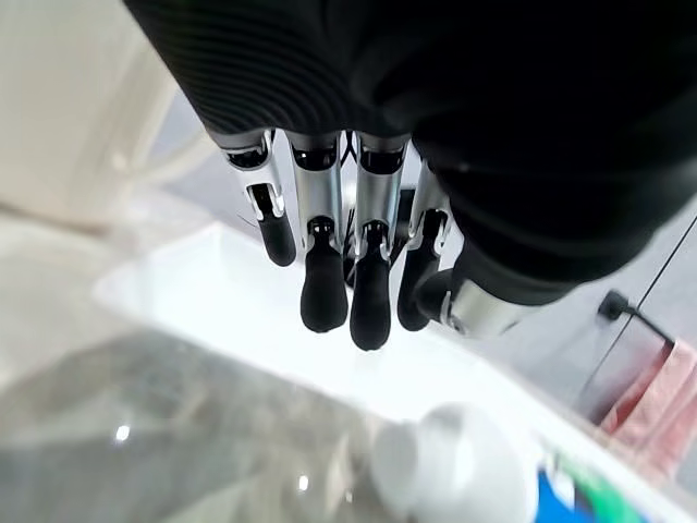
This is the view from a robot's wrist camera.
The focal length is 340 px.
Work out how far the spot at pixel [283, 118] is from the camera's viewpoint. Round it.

8 centimetres

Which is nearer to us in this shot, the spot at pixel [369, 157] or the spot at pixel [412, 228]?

the spot at pixel [369, 157]

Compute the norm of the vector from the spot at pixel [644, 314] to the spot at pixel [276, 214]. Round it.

91 centimetres

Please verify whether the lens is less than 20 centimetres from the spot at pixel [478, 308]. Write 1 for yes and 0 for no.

1

